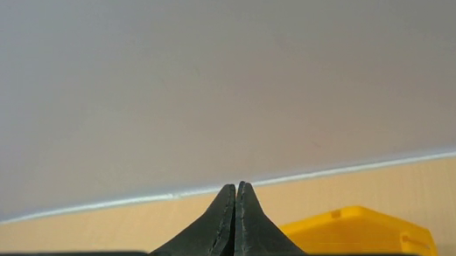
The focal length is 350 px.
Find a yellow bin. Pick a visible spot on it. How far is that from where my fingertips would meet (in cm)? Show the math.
Where the fingertips would meet: pixel (238, 192), depth ≈ 14.9 cm
Yellow bin: pixel (354, 230), depth ≈ 25.0 cm
Forward = object depth − fingertip depth = 25.0 − 14.9 = 10.1 cm
Right of the fingertips ≈ 8.1 cm
Down from the fingertips ≈ 4.1 cm
Total distance = √(forward² + right² + down²) = √(10.1² + 8.1² + 4.1²) = 13.6 cm
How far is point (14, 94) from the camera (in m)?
0.40
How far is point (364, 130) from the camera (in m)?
0.32
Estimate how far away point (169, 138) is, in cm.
39.5
